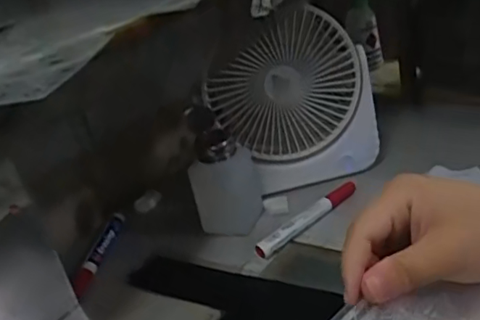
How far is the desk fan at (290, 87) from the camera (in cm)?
60.3
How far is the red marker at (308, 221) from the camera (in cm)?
56.9
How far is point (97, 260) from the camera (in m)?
0.580
